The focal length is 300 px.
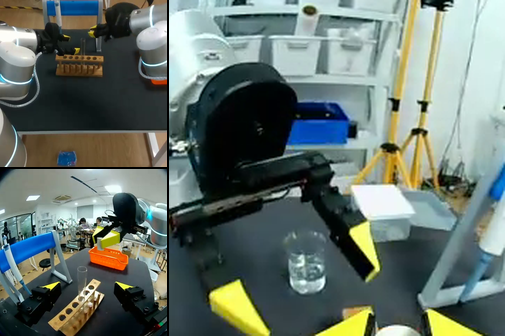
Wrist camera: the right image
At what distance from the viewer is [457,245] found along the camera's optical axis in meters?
0.38

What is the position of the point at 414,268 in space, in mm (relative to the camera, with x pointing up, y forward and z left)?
(-181, 509, -137)

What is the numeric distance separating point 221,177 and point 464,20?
2.65 m

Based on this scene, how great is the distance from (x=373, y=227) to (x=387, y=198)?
8.1 cm

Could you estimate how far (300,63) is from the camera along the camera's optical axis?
5.370 ft

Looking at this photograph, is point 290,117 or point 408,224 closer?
point 290,117

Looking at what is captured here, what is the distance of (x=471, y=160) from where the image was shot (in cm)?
277.0

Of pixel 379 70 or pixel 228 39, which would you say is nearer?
pixel 228 39

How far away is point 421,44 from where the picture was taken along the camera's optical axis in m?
2.24

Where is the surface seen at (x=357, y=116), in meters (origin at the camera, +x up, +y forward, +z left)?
(0.423, 2.424, -0.159)

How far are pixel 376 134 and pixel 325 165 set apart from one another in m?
2.06

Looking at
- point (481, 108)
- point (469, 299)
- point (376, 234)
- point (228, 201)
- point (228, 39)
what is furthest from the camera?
point (481, 108)

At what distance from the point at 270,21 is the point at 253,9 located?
1.488 feet

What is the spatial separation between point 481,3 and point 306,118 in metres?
1.83

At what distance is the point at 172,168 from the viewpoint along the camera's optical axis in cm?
196.4

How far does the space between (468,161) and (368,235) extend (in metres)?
2.86

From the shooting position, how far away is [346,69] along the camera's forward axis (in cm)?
176.0

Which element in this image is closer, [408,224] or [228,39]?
[408,224]

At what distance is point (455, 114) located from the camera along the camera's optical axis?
8.381 feet

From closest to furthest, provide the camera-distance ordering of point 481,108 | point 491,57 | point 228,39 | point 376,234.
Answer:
point 376,234
point 228,39
point 491,57
point 481,108

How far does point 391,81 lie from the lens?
1806 millimetres

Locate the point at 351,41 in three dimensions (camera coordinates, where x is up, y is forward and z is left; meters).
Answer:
(0.726, 1.628, -0.058)

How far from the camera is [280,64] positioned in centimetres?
163.2
